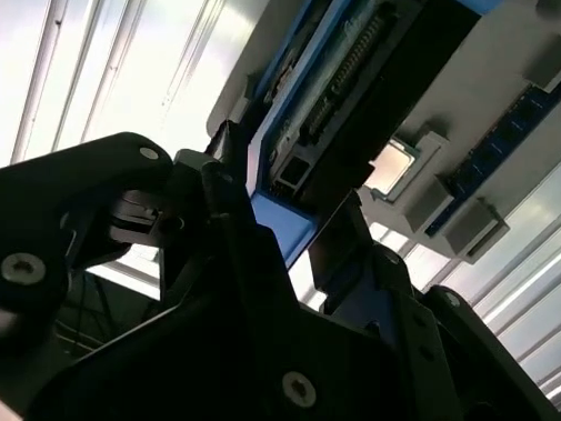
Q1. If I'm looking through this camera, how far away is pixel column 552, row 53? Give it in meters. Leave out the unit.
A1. 0.249

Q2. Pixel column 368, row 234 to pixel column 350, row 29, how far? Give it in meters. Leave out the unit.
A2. 0.058

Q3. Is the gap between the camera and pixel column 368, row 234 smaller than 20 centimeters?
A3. Yes.

